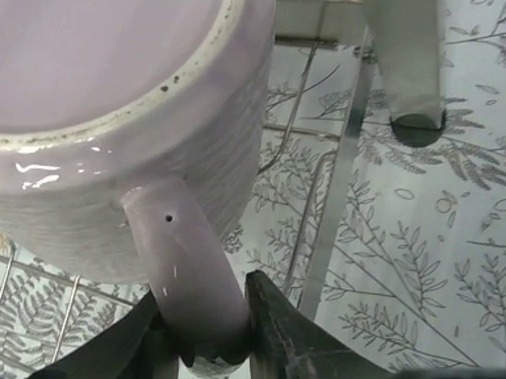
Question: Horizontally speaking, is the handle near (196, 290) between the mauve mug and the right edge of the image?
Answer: Yes

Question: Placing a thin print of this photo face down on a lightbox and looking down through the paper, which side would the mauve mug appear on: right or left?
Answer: Right

